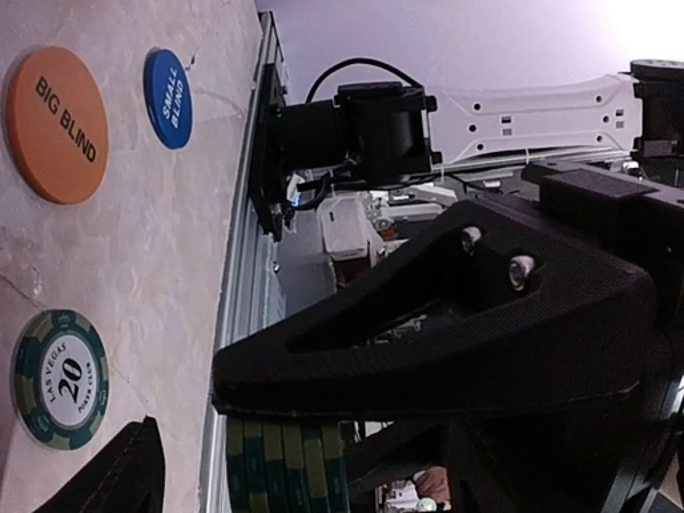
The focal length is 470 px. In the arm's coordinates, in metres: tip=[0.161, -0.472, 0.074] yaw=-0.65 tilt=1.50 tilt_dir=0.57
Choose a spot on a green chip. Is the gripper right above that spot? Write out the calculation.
Green chip: pixel (61, 387)
Going straight down, the gripper lands at: (59, 440)
Offset right in the picture: about -0.004 m
Offset up in the picture: about 0.014 m
Picture right, in the arm's axes = (cos(yaw), sin(yaw)) = (cos(-0.65), sin(-0.65)) = (0.796, -0.605)
Picture up, in the arm's axes = (-sin(yaw), cos(yaw)) = (0.605, 0.796)
Move = offset right * picture right + offset up * picture up = -0.004 * (0.796, -0.605) + 0.014 * (0.605, 0.796) = (0.005, 0.014) m
New position = tip + move = (0.161, -0.472) + (0.005, 0.014) = (0.166, -0.458) m
Length of the move = sqrt(0.005^2 + 0.014^2) = 0.015 m
Lined up (within 0.02 m)? 0.015 < 0.02, so yes
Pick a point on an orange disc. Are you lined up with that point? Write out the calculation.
Orange disc: pixel (55, 109)
Going straight down, the gripper lands at: (59, 440)
Offset right in the picture: about -0.049 m
Offset up in the picture: about 0.079 m
Picture right, in the arm's axes = (cos(yaw), sin(yaw)) = (cos(-0.65), sin(-0.65)) = (0.796, -0.605)
Picture up, in the arm's axes = (-sin(yaw), cos(yaw)) = (0.605, 0.796)
Move = offset right * picture right + offset up * picture up = -0.049 * (0.796, -0.605) + 0.079 * (0.605, 0.796) = (0.009, 0.093) m
New position = tip + move = (0.161, -0.472) + (0.009, 0.093) = (0.170, -0.379) m
Length of the move = sqrt(0.009^2 + 0.093^2) = 0.093 m
Lined up (within 0.02 m)? 0.093 >= 0.02, so no
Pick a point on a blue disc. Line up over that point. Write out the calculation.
Blue disc: pixel (165, 80)
Going straight down, the gripper lands at: (59, 440)
Offset right in the picture: about -0.007 m, after correcting for the viewing angle (in raw pixels, the point is right of the landing spot)
Offset up in the picture: about 0.161 m
Picture right, in the arm's axes = (cos(yaw), sin(yaw)) = (cos(-0.65), sin(-0.65)) = (0.796, -0.605)
Picture up, in the arm's axes = (-sin(yaw), cos(yaw)) = (0.605, 0.796)
Move = offset right * picture right + offset up * picture up = -0.007 * (0.796, -0.605) + 0.161 * (0.605, 0.796) = (0.092, 0.132) m
New position = tip + move = (0.161, -0.472) + (0.092, 0.132) = (0.253, -0.340) m
Length of the move = sqrt(0.092^2 + 0.132^2) = 0.161 m
Lined up to begin with (within 0.02 m)? 0.161 >= 0.02, so no
